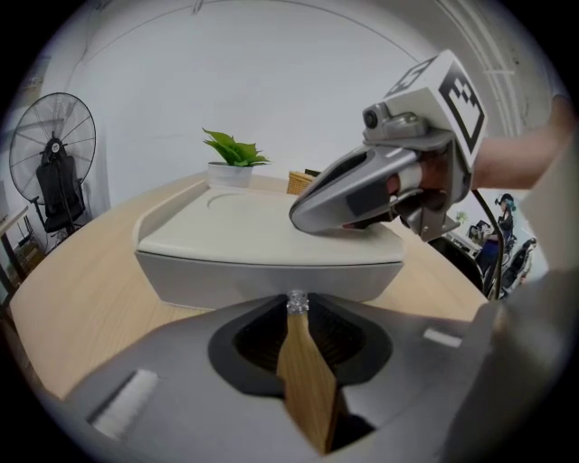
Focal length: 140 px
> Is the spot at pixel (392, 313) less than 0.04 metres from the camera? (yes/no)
no
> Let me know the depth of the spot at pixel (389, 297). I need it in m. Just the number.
0.161
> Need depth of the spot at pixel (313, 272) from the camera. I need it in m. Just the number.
0.094
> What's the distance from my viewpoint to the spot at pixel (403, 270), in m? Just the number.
0.222
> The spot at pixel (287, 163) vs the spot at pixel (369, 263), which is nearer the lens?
spot at pixel (369, 263)
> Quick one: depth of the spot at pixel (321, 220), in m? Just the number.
0.104
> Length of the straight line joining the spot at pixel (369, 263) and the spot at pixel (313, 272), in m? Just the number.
0.054
